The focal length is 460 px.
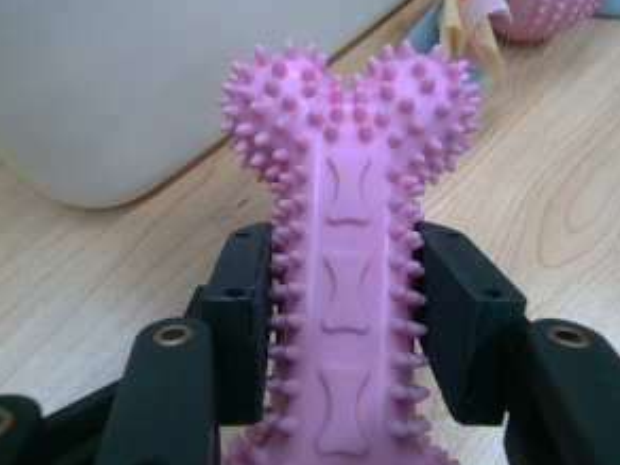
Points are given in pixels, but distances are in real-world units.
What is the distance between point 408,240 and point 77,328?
5.23 inches

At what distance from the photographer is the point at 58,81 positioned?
0.405ft

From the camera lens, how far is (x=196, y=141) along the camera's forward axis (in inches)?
7.19

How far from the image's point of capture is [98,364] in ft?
0.528

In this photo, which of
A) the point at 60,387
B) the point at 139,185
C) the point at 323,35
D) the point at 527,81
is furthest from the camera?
the point at 527,81

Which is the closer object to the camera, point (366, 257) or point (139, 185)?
point (366, 257)

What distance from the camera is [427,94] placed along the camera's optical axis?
0.313ft

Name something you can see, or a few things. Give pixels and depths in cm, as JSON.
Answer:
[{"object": "pink spiky bone-shaped toy", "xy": [347, 211], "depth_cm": 8.9}]

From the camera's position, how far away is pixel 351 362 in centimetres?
7.9

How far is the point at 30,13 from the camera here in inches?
4.12

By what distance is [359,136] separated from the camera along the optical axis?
9.4cm

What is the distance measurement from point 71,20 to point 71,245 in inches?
3.77

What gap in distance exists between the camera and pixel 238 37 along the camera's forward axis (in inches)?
6.41

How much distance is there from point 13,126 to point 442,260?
4.94 inches

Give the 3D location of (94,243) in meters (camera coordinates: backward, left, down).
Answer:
(-0.181, 0.086, 0.004)

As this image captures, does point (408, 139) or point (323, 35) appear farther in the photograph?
point (323, 35)

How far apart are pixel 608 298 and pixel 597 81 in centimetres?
11.5

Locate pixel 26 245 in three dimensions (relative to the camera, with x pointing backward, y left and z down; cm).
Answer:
(-17.9, 11.3, 0.5)
